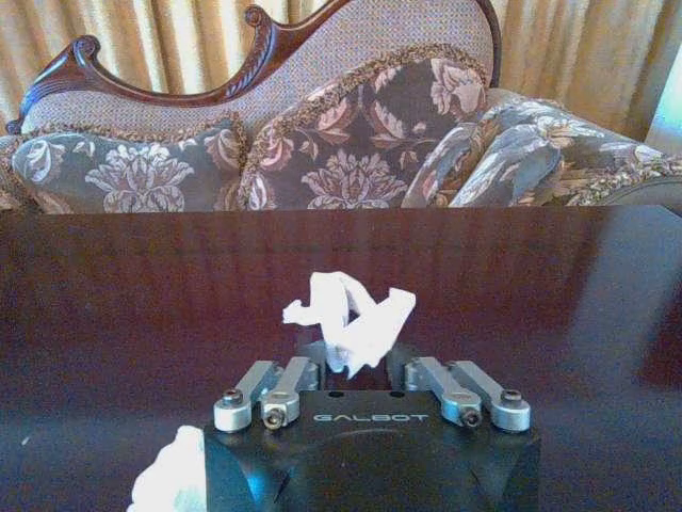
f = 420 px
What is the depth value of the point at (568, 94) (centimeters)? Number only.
195.4
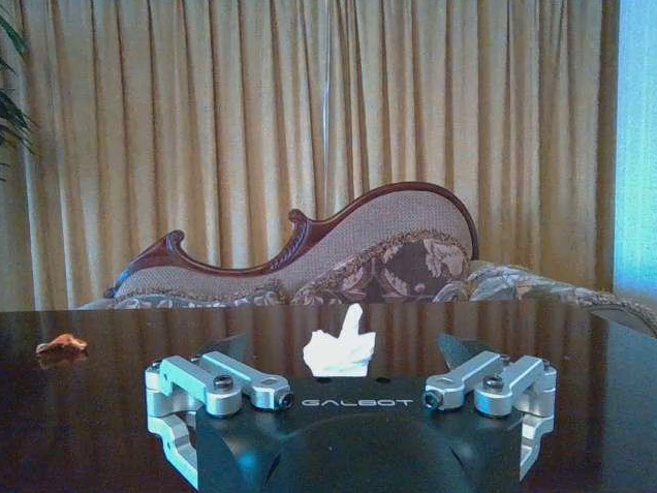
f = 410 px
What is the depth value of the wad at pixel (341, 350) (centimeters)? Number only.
36.6
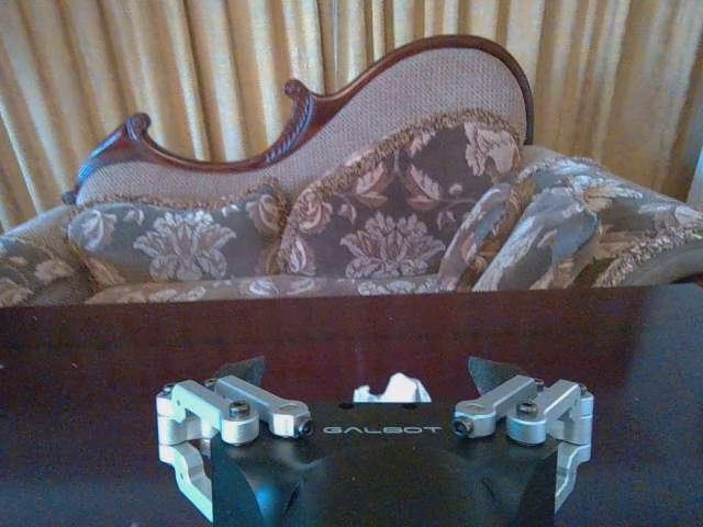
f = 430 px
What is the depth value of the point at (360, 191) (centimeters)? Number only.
129.0
